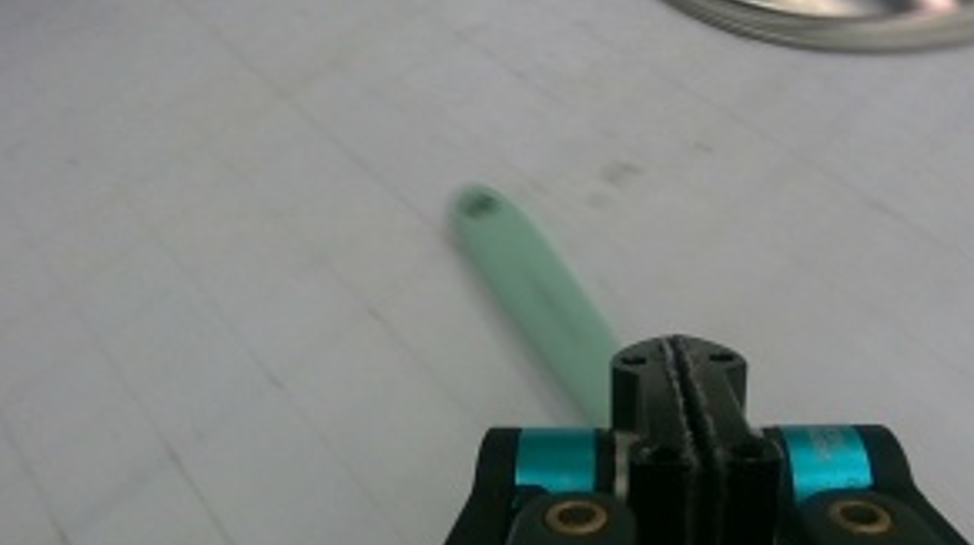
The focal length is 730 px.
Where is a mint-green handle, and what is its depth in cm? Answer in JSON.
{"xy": [513, 259], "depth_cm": 15.9}
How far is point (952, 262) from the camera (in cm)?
14.9
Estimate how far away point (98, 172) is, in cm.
18.7
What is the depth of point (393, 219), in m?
0.169
